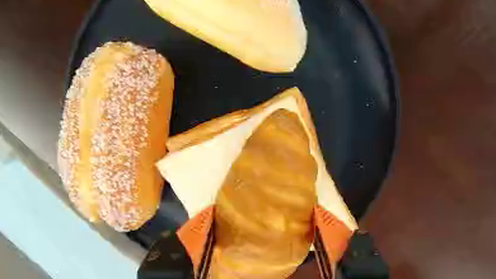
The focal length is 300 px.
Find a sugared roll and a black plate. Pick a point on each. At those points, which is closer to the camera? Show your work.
Sugared roll: pixel (115, 128), depth ≈ 19.1 cm
Black plate: pixel (344, 75), depth ≈ 21.9 cm
Compare the depths: 19.1 < 21.9
Closer to the camera: sugared roll
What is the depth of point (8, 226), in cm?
113.5
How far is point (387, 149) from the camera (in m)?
0.223
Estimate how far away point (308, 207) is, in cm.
17.8
